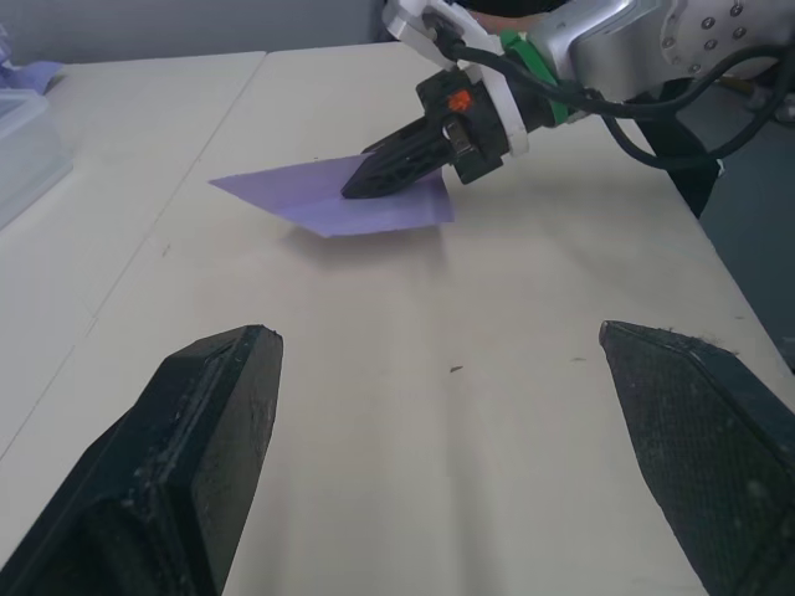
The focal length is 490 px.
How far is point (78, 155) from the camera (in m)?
0.47
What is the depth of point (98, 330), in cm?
29.2
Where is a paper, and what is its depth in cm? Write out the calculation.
Location: (312, 203)
Opposite edges: (326, 161), (335, 236)
Size in pixels = sqrt((335 - 326)^2 + (236 - 161)^2) = 76 px
Physical size: about 4.9 cm
Distance from the camera = focal length * physical size / size in pixels = 490 * 4.9 / 76 = 31.6 cm
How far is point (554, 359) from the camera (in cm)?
23.7
